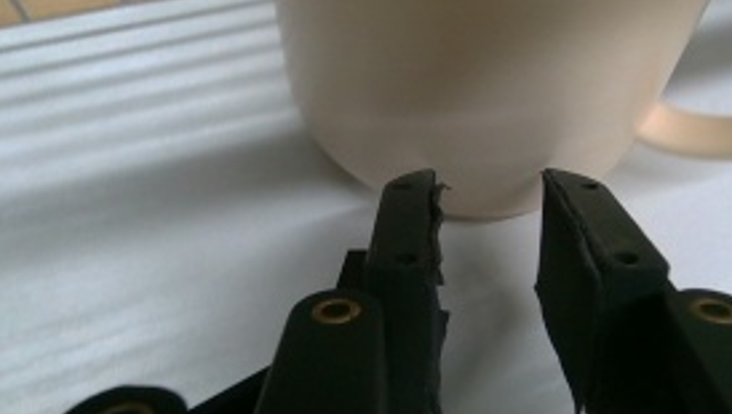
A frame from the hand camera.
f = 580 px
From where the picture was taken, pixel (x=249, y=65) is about 15 cm away.
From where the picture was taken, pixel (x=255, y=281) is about 12 cm away.
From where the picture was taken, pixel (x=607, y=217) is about 8 cm away.
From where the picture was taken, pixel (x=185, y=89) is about 15 cm away.
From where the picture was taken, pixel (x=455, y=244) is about 12 cm away.
